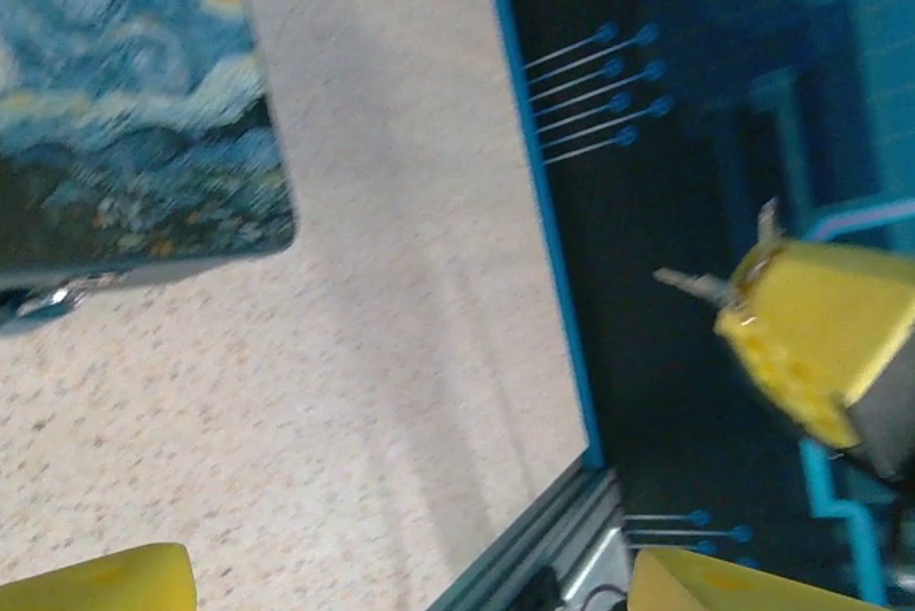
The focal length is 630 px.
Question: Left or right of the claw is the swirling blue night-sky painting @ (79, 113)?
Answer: left

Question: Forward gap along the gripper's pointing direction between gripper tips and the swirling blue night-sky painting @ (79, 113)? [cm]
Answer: 13.1 cm

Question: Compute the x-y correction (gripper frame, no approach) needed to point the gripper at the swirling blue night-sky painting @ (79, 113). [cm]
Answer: left 10.2 cm, then up 5.1 cm

